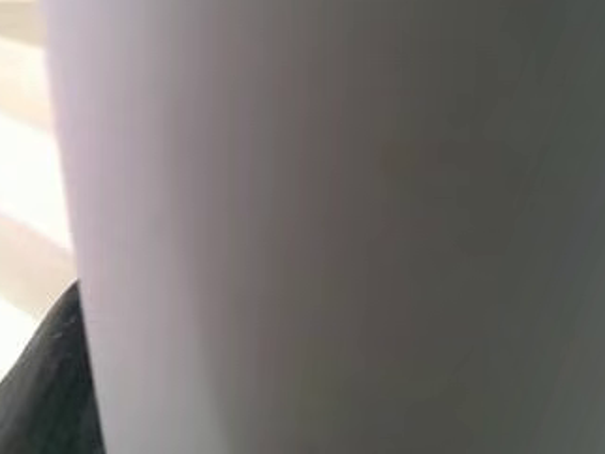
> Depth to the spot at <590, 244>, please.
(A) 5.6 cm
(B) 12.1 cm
(A)
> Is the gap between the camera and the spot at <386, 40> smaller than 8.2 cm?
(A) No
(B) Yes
(B)
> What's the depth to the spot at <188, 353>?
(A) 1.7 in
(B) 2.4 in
(B)
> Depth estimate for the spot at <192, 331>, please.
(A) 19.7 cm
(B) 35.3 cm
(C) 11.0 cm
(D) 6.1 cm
(D)
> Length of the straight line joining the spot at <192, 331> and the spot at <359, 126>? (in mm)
21 mm
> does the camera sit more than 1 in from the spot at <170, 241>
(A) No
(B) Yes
(B)
